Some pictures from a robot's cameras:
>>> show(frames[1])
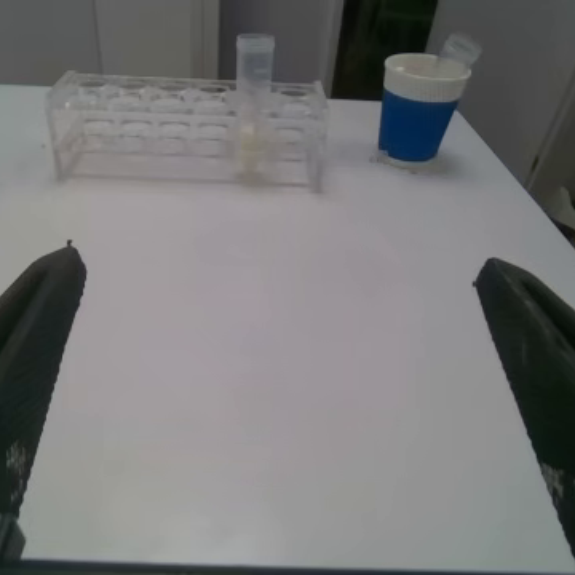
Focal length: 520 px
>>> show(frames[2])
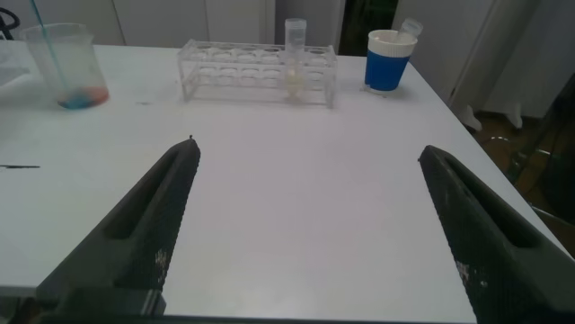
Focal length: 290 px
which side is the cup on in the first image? Right
